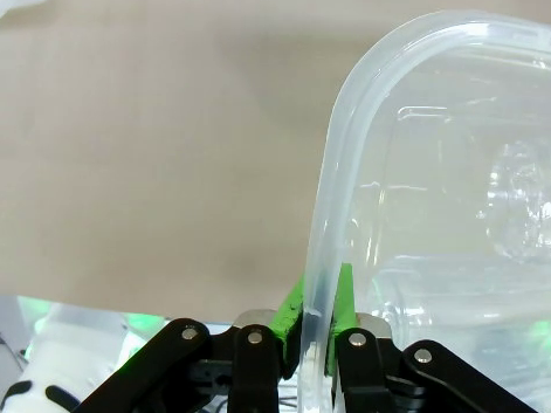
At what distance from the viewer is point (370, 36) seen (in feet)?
1.118

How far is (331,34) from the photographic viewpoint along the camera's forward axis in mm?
337

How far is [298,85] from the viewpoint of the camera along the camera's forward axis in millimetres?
346

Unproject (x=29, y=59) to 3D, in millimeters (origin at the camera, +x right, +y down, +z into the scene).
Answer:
(-206, -121, 299)

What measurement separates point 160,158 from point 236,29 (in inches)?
4.86

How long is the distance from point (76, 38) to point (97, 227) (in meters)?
0.164

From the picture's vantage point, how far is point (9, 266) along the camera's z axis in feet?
1.147

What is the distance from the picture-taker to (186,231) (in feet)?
1.208

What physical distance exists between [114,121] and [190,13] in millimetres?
107

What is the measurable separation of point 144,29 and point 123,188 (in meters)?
0.134

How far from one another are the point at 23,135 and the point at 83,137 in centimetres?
5.7

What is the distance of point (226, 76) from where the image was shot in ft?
1.092

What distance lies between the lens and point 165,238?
0.367 m

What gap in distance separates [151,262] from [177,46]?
190 mm

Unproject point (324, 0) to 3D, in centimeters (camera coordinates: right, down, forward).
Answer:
(4.1, -17.3, 32.7)

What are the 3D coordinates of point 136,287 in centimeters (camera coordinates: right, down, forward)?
(-12.9, 7.5, 37.6)

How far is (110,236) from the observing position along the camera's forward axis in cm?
35.8

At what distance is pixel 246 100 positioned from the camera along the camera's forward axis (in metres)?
0.342
